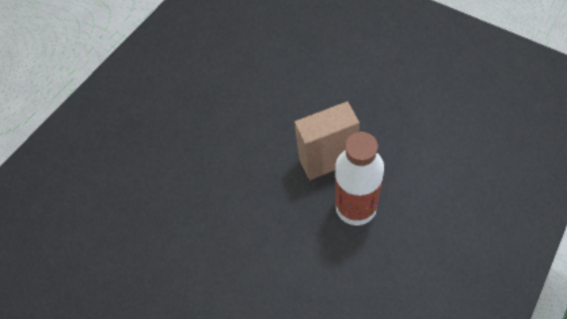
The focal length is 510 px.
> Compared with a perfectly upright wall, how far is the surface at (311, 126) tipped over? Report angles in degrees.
90 degrees.
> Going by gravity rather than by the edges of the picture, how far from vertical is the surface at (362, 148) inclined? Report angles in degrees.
90 degrees.
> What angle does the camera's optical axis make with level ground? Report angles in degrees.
62 degrees.
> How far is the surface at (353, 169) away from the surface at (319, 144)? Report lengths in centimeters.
8 cm.
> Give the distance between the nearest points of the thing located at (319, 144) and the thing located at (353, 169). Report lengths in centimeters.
3 cm.
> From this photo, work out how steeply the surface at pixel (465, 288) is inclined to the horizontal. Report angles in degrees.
0 degrees.
